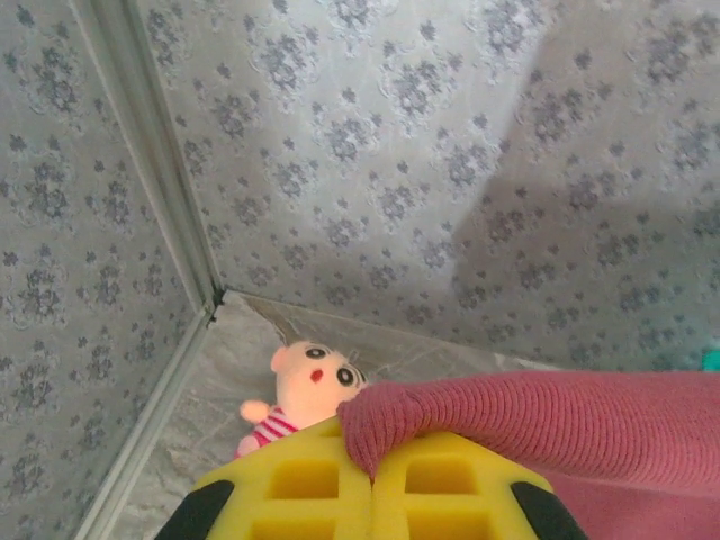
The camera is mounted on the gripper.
Comparing pixel 505,297 with pixel 35,435, the object at greater depth is pixel 505,297.
Measured from the camera, pixel 335,483 is 2.8 inches away.
The estimated depth of pixel 261,434 from the camera is 18.4 inches.
Straight-line distance, pixel 621,280 to pixel 42,509: 25.4 inches.
